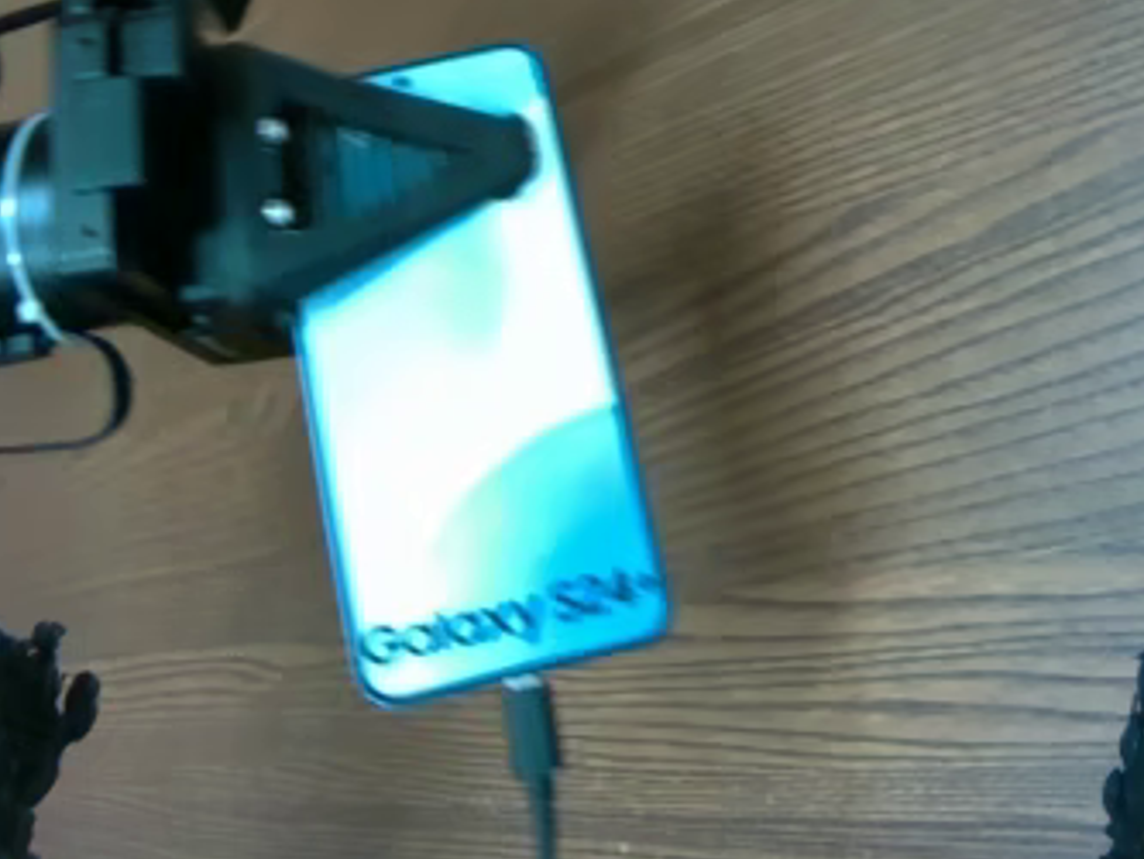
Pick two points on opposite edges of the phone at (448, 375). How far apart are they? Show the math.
Actual span: about 7.3 cm
Endpoints: (305, 408), (607, 339)
Span in the image = sqrt((607 - 305)^2 + (408 - 339)^2) = 310 px
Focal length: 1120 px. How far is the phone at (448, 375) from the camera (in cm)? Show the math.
Distance from the camera = focal length * actual span / span in the image = 1120 * 7.3 / 310 = 26.4 cm
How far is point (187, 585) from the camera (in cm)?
58.8
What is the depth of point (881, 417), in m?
0.362
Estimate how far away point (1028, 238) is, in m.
0.342
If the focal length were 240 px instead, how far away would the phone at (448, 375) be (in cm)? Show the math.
Distance from the camera = focal length * actual span / span in the image = 240 * 7.3 / 310 = 5.7 cm
